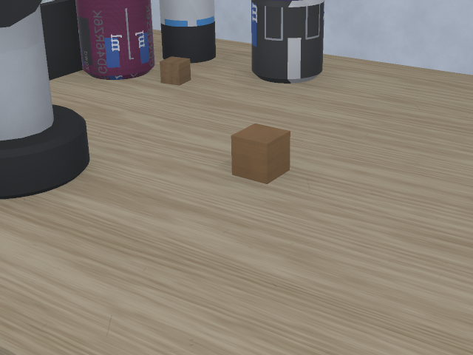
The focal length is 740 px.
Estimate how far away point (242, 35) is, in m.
1.058
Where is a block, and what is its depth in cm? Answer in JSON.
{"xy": [260, 153], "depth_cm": 50.2}
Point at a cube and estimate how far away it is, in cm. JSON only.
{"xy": [175, 70], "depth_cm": 72.3}
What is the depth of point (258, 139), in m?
0.504
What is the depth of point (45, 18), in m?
0.731
